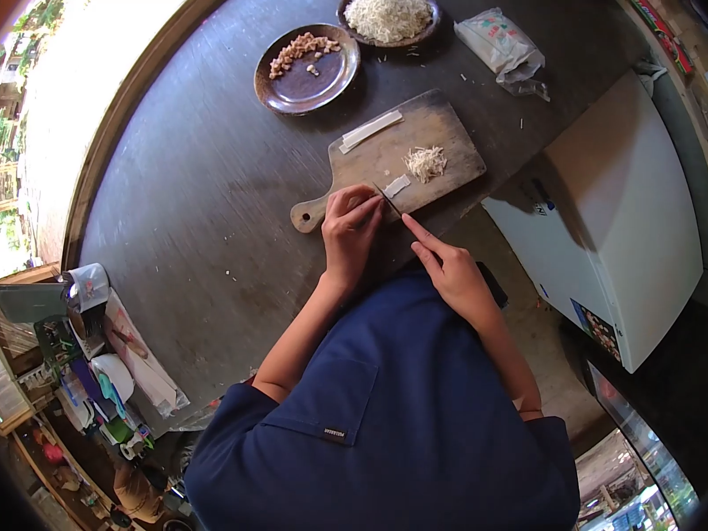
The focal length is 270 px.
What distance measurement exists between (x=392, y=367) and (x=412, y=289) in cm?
16.8

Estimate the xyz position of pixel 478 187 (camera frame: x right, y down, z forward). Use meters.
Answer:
(0.203, -0.126, 0.397)

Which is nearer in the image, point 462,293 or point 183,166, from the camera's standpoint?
point 462,293

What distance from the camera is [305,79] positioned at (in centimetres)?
39.3

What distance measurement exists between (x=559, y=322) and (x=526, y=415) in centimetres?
137.8

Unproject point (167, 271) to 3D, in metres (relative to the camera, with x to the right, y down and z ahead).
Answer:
(-0.458, 0.019, 0.553)

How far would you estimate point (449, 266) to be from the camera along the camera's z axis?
1.136 ft

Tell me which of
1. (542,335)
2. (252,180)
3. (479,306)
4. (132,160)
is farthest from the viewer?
(542,335)

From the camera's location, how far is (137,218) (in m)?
0.543

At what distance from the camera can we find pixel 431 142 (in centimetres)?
38.1

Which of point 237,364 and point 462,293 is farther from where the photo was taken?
point 237,364

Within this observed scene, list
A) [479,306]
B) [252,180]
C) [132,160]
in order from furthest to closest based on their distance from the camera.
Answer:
[132,160] > [252,180] > [479,306]

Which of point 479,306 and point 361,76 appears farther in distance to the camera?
point 361,76

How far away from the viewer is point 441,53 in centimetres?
34.9

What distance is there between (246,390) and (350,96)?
0.488m

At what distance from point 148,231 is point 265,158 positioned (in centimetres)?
39.1

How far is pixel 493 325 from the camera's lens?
1.075 feet

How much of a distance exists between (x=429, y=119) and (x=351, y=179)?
162 millimetres

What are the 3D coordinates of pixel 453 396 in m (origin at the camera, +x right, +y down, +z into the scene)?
(0.097, 0.131, 0.233)

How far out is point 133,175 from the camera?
0.519m

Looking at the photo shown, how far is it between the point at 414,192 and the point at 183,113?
535 millimetres

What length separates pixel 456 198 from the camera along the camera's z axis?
406 millimetres

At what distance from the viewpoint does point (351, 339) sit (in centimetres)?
33.9
